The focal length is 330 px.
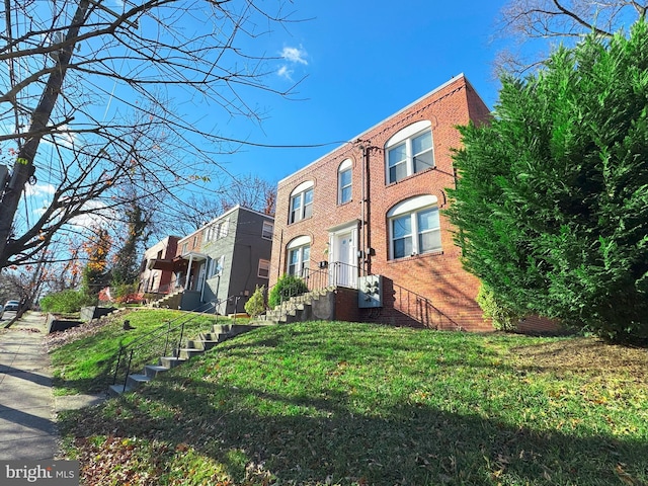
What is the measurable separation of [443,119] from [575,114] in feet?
24.1

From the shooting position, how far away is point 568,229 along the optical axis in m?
4.05

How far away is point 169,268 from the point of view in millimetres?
26984

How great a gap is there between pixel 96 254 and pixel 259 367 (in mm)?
5141

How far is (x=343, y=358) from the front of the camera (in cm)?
573

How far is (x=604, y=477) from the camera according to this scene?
2473 millimetres

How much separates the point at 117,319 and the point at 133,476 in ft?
50.3

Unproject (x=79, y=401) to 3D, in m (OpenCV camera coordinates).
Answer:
(-4.96, 3.21, 6.76)

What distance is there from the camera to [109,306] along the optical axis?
887 inches

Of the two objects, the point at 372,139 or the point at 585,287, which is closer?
the point at 585,287

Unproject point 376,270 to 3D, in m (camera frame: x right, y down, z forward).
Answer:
(1.84, 0.99, 11.80)

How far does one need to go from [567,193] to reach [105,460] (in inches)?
271

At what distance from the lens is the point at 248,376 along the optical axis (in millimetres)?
5742

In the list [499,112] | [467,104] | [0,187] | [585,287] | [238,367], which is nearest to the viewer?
[0,187]

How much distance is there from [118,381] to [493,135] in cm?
942

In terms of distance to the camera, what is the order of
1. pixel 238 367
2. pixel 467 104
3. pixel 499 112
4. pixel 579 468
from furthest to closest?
pixel 467 104, pixel 238 367, pixel 499 112, pixel 579 468

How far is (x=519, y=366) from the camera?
4.62 meters

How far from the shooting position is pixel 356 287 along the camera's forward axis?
1195cm

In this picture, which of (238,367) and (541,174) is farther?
(238,367)

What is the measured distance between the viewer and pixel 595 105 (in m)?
4.10

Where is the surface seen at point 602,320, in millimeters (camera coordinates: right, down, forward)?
(3827, 1063, 4574)

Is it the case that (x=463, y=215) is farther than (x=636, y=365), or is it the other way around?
(x=463, y=215)

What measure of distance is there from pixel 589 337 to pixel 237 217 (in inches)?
708
